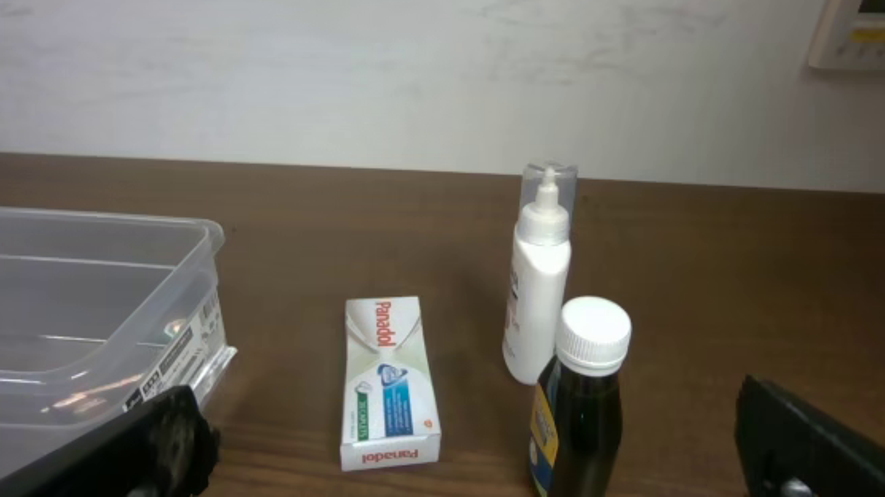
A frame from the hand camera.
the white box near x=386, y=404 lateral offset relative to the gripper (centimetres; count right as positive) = -3.4
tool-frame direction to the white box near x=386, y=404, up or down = down
